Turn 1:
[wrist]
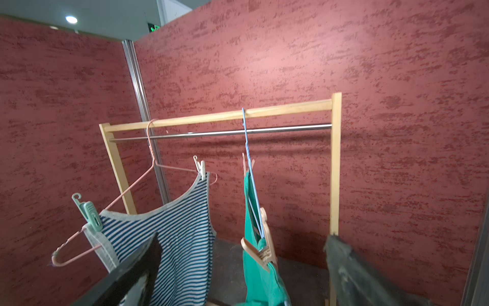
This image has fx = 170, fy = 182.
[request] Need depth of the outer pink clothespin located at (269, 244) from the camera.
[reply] 18.9 centimeters
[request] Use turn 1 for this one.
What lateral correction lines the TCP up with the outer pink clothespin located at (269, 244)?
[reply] right 2.9 centimeters
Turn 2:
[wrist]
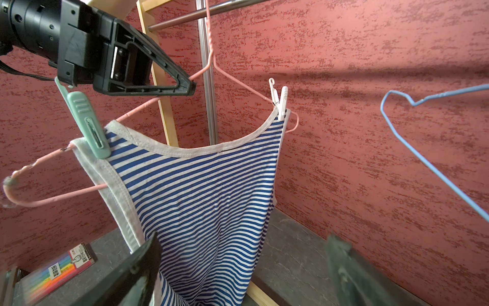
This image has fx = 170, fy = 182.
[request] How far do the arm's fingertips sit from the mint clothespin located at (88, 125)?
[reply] 17.6 centimeters
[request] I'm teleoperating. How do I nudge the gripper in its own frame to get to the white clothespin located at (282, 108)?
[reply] right 7.2 centimeters; up 1.0 centimeters; forward 25.4 centimeters
